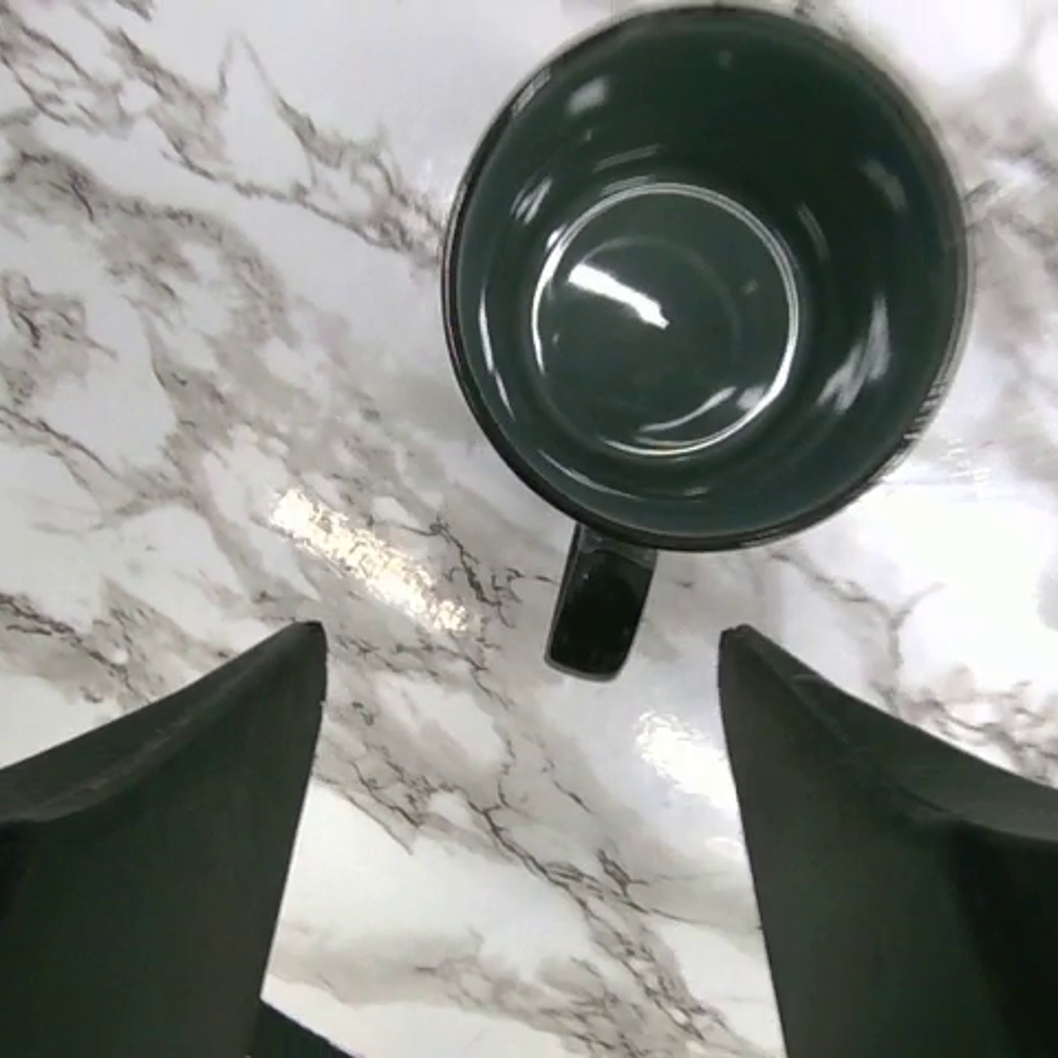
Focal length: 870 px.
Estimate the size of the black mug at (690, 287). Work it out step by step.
Real size: about 9.0 cm
Edge pixels: (487, 436), (922, 119)
Size in pixels = sqrt((922 - 487)^2 + (436 - 119)^2) = 538 px
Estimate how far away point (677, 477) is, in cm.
21.7
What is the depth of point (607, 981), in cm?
26.6
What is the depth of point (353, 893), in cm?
26.4
